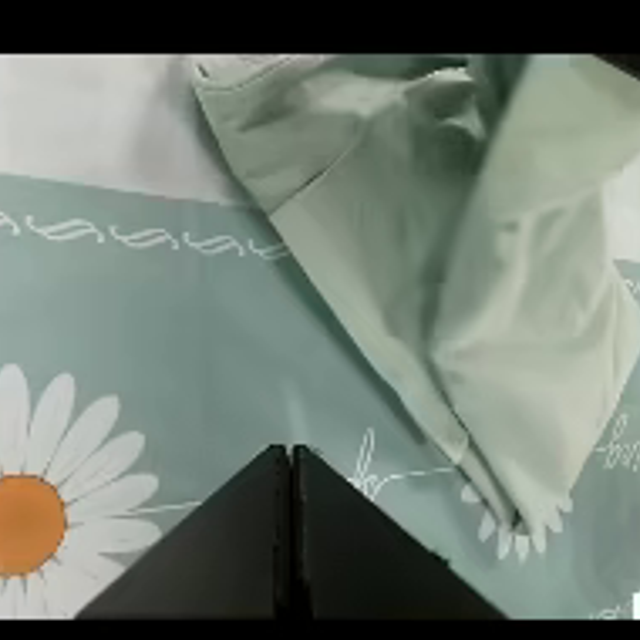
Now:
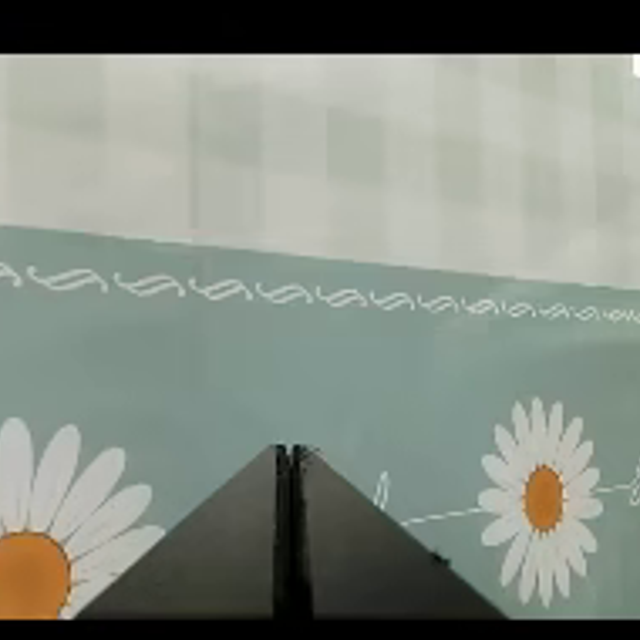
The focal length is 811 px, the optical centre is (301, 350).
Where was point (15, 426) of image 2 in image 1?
[12, 372]
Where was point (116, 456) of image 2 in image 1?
[110, 404]
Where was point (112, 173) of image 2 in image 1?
[109, 126]
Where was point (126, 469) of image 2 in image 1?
[119, 418]
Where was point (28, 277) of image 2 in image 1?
[26, 227]
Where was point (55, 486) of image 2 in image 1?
[51, 432]
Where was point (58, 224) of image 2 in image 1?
[56, 174]
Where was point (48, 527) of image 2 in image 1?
[44, 470]
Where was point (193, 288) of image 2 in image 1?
[186, 241]
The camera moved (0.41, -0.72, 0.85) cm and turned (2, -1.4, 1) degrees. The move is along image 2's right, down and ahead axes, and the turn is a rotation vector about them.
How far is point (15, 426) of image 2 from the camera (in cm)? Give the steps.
Match in image 1: (12, 372)
Lens distortion: small
Corrected for the turn = (12, 372) rotated by (-2, 1.4, -1) degrees = (34, 405)
Shift in y = 405 - 426 = -21 px
Pixels from centre = 405 - 350 = 55 px
Depth = (focal length * move down - pixels from centre * move ahead) / shift = (811 * (-0.72) - 55 * 0.85) / (-21) = (-583.92 - 46.75) / (-21) = -630.67 / (-21) = 30.0 cm
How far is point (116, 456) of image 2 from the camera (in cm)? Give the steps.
Match in image 1: (110, 404)
Lens distortion: small
Corrected for the turn = (110, 404) rotated by (-2, 1.4, -1) degrees = (131, 435)
Shift in y = 435 - 456 = -21 px
Pixels from centre = 435 - 350 = 85 px
Depth = (focal length * move down - pixels from centre * move ahead) / shift = (811 * (-0.72) - 85 * 0.85) / (-21) = (-583.92 - 72.25) / (-21) = -656.17 / (-21) = 31.2 cm
